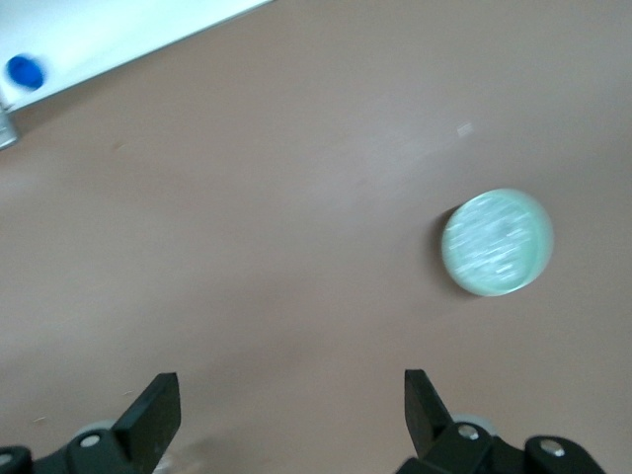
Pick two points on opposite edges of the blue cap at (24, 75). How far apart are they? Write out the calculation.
Physical span ≈ 4.0 cm
Endpoints: (20, 85), (33, 58)
Span in pixels = √((33 - 20)² + (85 - 58)²) = 30 px
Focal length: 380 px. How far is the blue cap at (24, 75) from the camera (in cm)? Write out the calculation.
Distance = focal length × physical span / span in pixels = 380 × 4.0 / 30 = 50.7 cm
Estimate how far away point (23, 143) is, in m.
0.516
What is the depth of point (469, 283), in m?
0.530
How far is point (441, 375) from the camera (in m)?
0.547
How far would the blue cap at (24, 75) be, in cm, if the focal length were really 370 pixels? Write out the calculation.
Distance = focal length × physical span / span in pixels = 370 × 4.0 / 30 = 49.3 cm
